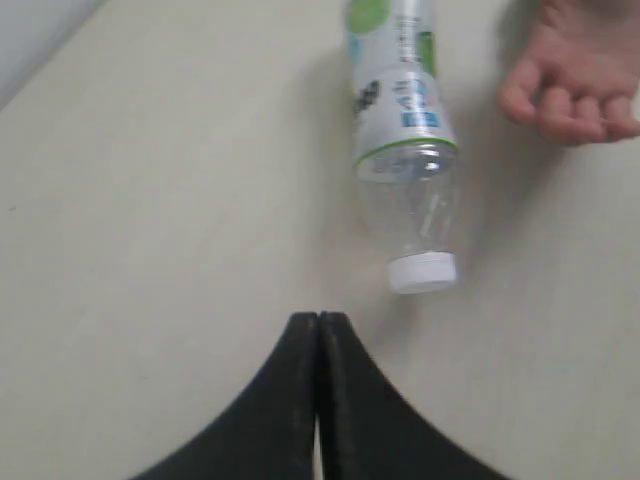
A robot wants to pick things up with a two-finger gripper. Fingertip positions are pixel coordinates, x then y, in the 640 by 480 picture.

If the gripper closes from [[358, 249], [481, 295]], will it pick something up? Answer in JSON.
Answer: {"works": true}

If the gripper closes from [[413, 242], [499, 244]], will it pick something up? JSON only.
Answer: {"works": false, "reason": "slips"}

